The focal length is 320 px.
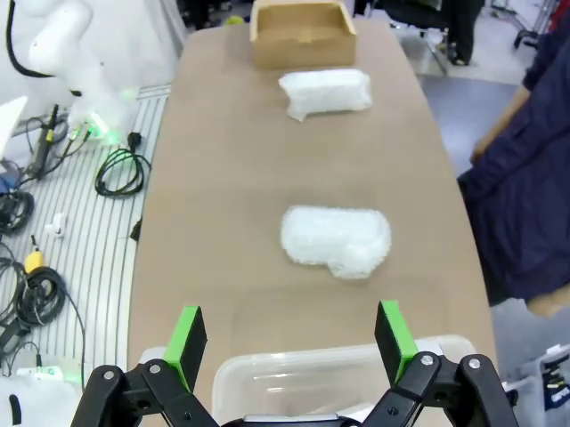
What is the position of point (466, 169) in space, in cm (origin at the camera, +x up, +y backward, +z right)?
(28.9, -163.7, 102.9)

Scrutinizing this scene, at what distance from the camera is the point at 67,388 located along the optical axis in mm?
511

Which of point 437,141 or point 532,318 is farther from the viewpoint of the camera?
point 532,318

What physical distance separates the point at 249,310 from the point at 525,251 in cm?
52.2

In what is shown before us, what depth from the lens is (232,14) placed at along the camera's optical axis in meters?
2.389

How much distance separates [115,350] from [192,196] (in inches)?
14.60

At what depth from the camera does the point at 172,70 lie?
1.928 meters

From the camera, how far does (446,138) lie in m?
1.730

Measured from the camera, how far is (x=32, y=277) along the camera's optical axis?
2.042ft

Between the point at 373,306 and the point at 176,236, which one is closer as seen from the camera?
the point at 373,306

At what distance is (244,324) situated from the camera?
474mm

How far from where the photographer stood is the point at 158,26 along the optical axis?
1.617 m

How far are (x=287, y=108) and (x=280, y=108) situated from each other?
0.050 ft

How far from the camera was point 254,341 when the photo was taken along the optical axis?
0.461 metres

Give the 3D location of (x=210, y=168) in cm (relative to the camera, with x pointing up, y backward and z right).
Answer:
(9.9, -60.5, -14.3)

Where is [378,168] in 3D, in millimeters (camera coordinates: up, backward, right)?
(96, -584, 173)

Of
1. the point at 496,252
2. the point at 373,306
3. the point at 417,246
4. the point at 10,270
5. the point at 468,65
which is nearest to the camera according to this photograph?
the point at 373,306

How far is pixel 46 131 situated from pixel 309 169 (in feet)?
2.841

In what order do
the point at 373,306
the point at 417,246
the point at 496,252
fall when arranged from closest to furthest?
1. the point at 373,306
2. the point at 417,246
3. the point at 496,252

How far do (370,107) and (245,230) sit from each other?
1.246 feet

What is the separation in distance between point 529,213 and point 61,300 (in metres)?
1.010

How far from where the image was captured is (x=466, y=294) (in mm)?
469

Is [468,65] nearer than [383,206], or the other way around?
[383,206]
